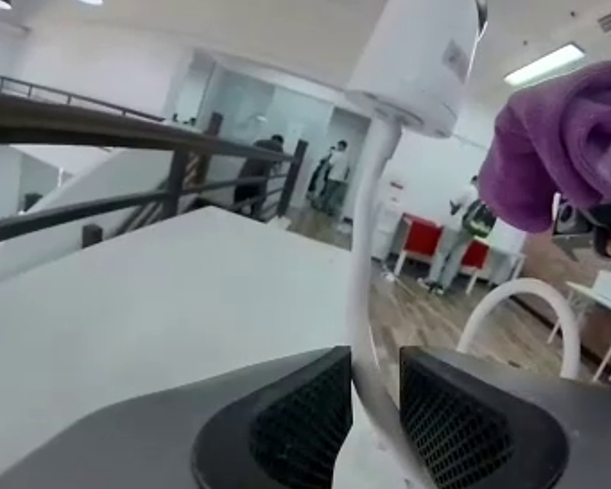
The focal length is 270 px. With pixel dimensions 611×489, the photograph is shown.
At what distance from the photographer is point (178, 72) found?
4.425m

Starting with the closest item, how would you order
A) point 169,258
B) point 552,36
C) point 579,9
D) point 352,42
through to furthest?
point 169,258, point 579,9, point 552,36, point 352,42

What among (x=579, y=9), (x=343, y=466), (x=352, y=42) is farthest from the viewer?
(x=352, y=42)

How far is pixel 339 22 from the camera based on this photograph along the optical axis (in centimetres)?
360.5

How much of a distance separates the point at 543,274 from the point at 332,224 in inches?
161.39

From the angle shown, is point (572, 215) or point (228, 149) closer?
point (572, 215)

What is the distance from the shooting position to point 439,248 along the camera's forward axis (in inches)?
135.30

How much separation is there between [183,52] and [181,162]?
479.1cm

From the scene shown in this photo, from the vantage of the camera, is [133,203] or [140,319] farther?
[133,203]

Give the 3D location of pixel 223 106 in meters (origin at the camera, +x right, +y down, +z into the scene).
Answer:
(-2.109, -3.247, 6.145)

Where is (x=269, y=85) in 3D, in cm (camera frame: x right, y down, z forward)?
(-98.9, -370.3, 586.0)

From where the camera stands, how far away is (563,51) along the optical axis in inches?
58.64

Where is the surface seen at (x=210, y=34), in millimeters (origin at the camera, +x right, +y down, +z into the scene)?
(-1857, -3553, 4003)

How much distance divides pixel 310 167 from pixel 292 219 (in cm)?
171.6

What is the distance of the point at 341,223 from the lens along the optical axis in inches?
238.68

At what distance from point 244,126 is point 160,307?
647.8 cm

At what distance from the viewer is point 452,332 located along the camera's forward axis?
257.5cm

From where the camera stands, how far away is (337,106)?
5.849 metres

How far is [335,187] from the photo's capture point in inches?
261.47

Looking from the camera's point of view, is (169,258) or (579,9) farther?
(579,9)

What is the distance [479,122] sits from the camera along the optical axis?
3.634 metres

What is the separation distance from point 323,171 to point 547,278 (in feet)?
17.507

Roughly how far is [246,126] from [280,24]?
2.706 meters
